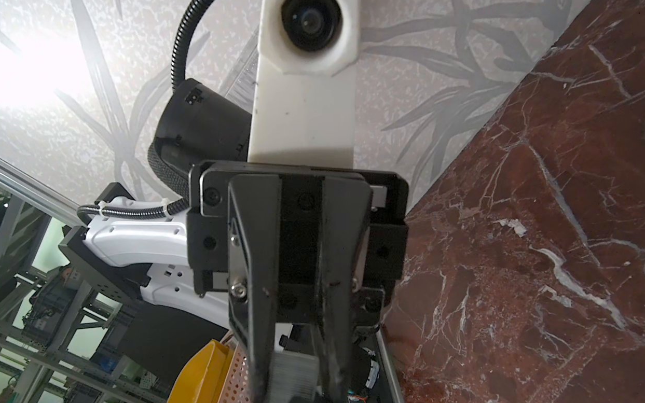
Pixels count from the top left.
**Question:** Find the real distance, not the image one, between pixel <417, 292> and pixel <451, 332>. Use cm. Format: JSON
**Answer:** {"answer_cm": 9.8}

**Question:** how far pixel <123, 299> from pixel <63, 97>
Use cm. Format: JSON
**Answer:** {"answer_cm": 46.8}

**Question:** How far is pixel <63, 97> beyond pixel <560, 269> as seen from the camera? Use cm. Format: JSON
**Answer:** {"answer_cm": 28.4}

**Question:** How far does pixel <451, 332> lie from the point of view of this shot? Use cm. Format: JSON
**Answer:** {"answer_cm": 44.1}

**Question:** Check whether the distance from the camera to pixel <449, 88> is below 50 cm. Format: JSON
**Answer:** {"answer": false}

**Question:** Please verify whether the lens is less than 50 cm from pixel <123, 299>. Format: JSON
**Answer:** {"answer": true}

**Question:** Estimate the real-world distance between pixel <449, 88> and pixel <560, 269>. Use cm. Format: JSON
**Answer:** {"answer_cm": 41.7}

